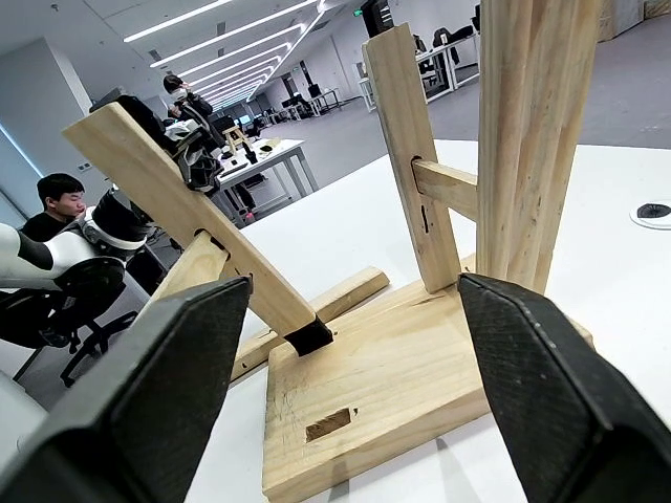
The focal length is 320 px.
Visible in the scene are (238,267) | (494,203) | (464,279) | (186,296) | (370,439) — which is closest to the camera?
(186,296)

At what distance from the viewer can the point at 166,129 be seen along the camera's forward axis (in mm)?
257

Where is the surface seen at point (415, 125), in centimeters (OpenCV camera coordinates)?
(5.1, -10.7, 23.9)

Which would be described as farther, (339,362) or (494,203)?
(339,362)

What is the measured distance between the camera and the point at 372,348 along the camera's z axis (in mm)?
274

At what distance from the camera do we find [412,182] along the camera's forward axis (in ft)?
0.838

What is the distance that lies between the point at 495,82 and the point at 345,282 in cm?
28.5

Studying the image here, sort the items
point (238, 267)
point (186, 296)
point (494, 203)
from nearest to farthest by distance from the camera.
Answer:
point (186, 296)
point (494, 203)
point (238, 267)

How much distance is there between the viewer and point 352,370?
261 millimetres

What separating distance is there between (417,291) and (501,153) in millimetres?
188

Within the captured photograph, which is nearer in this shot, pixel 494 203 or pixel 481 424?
pixel 494 203

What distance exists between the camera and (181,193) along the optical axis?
231 mm

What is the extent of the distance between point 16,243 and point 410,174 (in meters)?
0.416

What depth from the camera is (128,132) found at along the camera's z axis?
0.689 feet

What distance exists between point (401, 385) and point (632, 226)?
274 millimetres

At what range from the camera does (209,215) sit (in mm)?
241

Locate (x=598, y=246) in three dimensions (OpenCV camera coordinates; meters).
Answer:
(0.236, -0.019, 0.300)

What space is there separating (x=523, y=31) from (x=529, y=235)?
0.305 feet

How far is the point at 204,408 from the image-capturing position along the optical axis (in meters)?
0.072

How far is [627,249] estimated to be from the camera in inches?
11.14

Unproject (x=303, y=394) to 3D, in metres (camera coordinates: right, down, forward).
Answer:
(-0.036, 0.105, 0.262)

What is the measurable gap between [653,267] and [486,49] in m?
0.252
